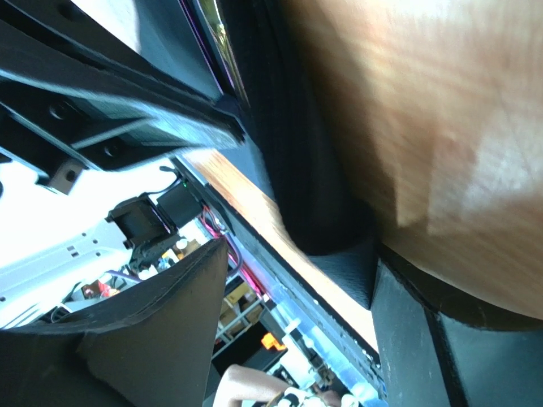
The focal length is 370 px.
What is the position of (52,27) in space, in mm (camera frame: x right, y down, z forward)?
(-84, -68, 146)

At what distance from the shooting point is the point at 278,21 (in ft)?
0.322

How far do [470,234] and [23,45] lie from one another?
16.5 cm

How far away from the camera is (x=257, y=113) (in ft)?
0.367

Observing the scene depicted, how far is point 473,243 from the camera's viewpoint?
91 millimetres

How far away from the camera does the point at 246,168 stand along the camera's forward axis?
243mm

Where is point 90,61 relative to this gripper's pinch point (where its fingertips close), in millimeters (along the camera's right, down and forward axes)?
(-83, -74, 3)

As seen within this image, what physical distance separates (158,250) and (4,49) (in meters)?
0.451

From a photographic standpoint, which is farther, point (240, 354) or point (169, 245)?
point (240, 354)

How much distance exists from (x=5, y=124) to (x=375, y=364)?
0.328 m

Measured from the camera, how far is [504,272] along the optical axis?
3.45 inches

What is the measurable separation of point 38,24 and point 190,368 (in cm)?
14.1

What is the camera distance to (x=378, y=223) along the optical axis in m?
0.132

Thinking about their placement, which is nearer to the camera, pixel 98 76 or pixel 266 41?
pixel 266 41

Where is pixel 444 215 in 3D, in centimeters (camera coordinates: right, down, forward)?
(4.6, 0.3, 9.4)

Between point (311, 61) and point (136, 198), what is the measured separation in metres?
0.517

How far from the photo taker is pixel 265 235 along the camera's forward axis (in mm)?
391

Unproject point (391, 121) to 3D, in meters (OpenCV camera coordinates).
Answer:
(0.030, -0.020, 0.087)

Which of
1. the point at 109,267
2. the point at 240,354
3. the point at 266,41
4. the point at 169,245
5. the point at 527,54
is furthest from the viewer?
the point at 240,354

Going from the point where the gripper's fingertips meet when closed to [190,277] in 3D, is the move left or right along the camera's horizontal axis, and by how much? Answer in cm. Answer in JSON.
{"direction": "left", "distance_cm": 3.3}

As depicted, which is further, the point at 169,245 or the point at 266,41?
the point at 169,245

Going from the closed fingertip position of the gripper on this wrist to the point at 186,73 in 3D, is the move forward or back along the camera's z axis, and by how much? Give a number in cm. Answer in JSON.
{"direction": "forward", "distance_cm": 6.4}

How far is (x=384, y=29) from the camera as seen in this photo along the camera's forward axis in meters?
0.071

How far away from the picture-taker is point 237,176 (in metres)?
0.294

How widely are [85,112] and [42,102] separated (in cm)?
1.7

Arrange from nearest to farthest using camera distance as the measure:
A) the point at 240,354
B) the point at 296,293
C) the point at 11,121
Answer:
the point at 11,121
the point at 296,293
the point at 240,354

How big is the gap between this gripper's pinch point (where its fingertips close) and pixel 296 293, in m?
0.323
